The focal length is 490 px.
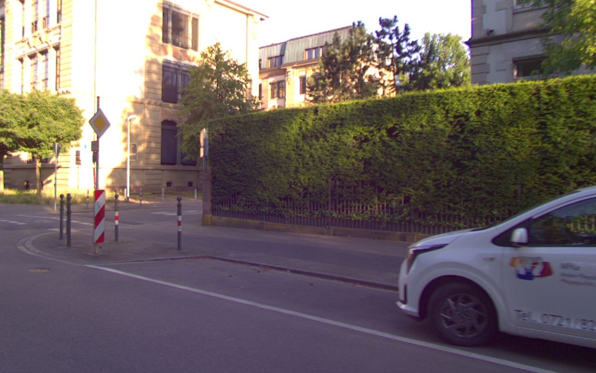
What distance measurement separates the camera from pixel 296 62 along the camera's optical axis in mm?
65997

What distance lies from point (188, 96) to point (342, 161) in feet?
87.6

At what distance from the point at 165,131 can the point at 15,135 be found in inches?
602

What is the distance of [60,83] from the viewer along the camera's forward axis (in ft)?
103

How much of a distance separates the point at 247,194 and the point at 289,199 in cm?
161

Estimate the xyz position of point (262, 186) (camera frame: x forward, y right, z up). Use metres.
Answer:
(13.53, -1.01, 0.01)

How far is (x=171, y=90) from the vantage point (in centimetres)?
3814

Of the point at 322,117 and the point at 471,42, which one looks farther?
the point at 471,42

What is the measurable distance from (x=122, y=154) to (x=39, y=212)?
1775cm

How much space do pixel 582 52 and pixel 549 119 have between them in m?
3.00

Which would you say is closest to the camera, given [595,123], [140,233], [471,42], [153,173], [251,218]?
[595,123]

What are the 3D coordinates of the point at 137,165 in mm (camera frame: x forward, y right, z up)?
(35289, -11931, 1469)

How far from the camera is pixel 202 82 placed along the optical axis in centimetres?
3513

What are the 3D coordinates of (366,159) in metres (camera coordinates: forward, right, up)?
(12.07, 1.62, 0.63)

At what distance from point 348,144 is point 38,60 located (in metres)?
30.6

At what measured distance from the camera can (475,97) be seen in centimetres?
1046

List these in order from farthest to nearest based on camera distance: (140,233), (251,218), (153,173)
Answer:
(153,173)
(251,218)
(140,233)

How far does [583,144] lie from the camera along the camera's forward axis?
31.5 feet

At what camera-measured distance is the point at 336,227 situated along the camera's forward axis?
1229cm

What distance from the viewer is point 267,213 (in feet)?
44.3

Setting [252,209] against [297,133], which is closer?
[297,133]

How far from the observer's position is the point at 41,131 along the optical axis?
22.4 m

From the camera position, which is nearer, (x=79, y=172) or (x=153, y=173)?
(x=79, y=172)
